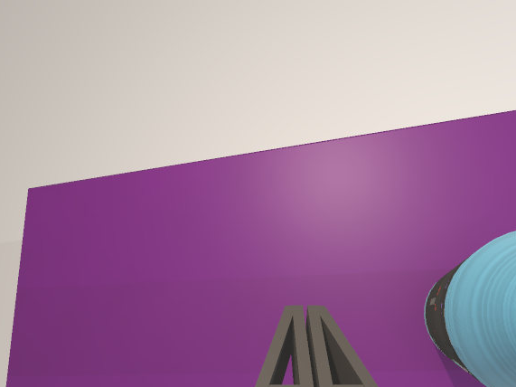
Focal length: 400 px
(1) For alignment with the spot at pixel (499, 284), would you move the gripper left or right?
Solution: right
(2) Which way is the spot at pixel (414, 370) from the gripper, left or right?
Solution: right
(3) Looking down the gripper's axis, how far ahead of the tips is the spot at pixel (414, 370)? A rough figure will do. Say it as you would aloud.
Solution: twelve centimetres
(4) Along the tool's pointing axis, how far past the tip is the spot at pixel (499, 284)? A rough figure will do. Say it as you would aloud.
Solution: four centimetres
